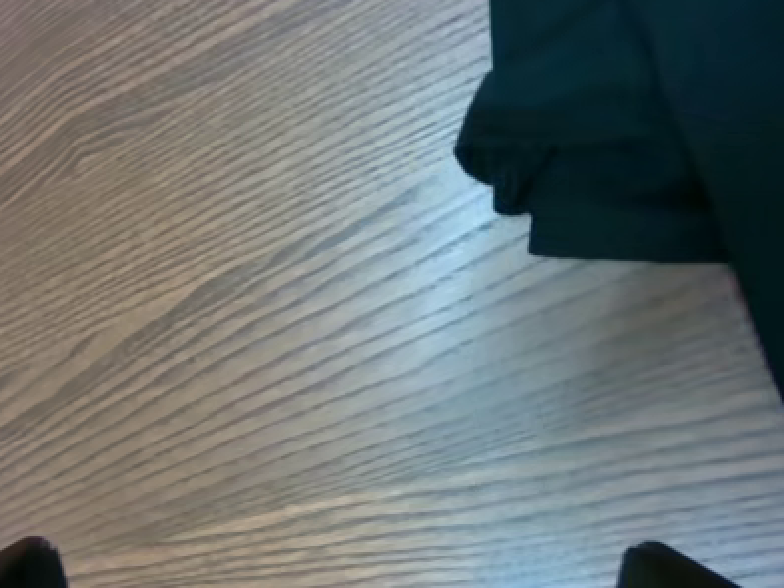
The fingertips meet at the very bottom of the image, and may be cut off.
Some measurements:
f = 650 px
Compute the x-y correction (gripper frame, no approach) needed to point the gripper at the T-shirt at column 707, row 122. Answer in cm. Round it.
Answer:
11cm right, 5cm up.
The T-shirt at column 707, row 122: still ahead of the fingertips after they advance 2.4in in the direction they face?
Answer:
Yep.
